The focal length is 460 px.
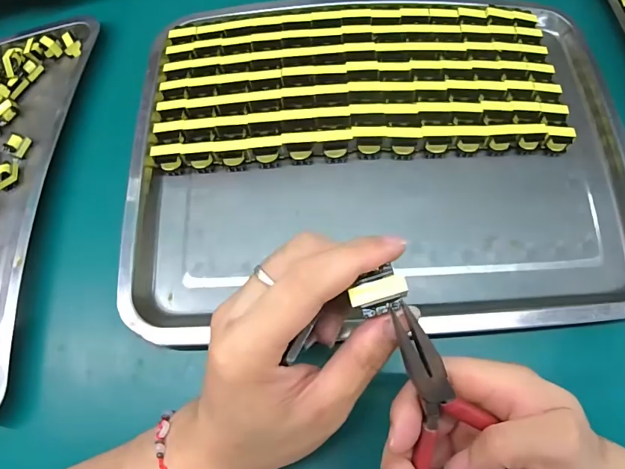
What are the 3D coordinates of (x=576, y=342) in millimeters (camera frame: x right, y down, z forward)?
(176, 68, 263)

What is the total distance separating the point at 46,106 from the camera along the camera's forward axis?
0.396 metres

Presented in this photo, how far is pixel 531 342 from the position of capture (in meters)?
0.266

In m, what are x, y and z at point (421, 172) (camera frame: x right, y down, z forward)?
(0.079, -0.046, 0.329)

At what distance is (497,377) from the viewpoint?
0.193 metres

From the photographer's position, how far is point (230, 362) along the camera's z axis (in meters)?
0.177

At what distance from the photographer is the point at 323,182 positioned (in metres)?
0.332

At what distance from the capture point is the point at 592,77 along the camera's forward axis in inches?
13.17

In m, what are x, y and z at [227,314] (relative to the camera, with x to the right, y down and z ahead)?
(-0.037, 0.034, 0.195)

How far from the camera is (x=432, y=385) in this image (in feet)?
0.604

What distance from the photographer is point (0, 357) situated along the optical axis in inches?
11.31

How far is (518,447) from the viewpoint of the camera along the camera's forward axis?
0.169 m
